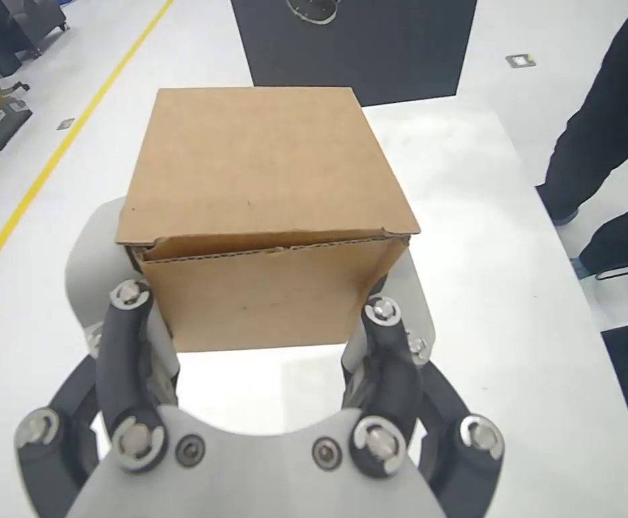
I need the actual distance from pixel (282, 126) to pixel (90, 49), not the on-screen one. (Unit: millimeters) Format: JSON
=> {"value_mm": 4290}
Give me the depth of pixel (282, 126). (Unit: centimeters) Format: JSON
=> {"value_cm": 11.1}
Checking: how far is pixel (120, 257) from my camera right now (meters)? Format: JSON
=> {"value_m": 0.083}
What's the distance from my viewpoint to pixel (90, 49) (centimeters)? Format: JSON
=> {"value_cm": 288.7}
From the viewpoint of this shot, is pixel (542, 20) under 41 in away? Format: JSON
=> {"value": false}
